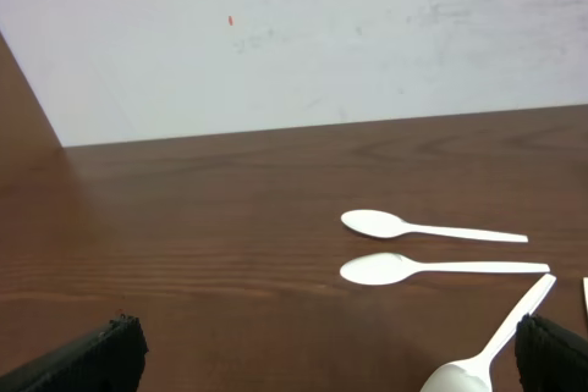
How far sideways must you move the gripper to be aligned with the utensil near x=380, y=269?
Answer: 4.8 centimetres to the right
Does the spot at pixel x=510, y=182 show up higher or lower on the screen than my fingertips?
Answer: Higher
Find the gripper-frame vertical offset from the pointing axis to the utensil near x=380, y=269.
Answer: 13.4 centimetres down
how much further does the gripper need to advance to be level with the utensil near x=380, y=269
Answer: About 20.9 centimetres
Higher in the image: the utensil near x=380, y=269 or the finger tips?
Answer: The utensil near x=380, y=269
